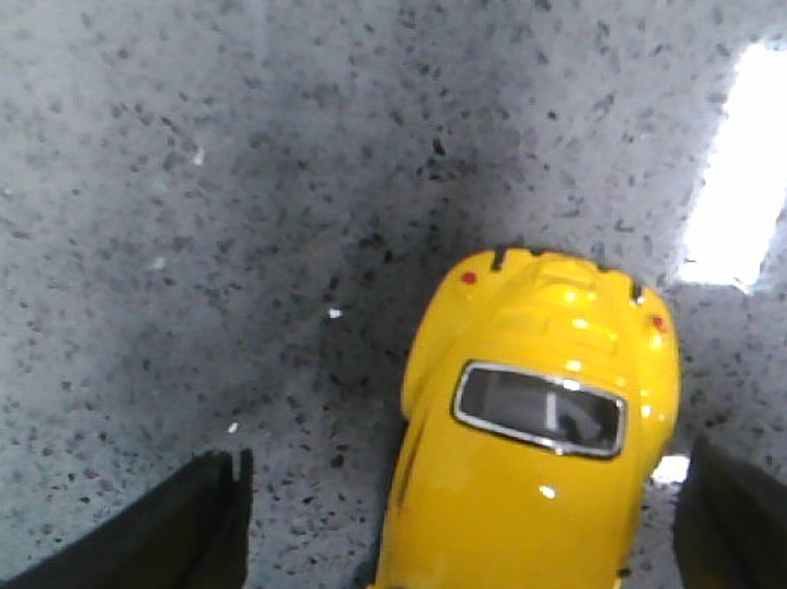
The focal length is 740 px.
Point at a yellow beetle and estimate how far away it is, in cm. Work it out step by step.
Pixel: (538, 399)
Endpoints: (393, 476), (635, 528)
Apparent size = √((635 − 393)² + (528 − 476)²) = 248 px
Real size ≈ 3.8 cm
Distance from the camera = focal length × real size ÷ apparent size = 740 × 3.8 ÷ 248 = 11.3 cm
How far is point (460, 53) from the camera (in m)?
0.134
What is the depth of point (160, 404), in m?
0.158
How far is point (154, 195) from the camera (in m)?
0.148
